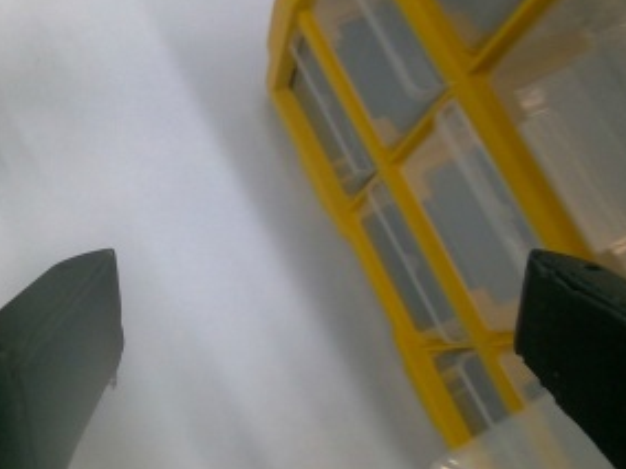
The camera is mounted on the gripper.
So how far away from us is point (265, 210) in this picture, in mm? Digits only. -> 402
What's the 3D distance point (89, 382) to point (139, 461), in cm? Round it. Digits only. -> 30
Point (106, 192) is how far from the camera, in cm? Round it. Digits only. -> 38
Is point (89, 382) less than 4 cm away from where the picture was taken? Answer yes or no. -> no
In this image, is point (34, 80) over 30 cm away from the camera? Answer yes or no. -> yes
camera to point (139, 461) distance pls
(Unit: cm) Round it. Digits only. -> 33
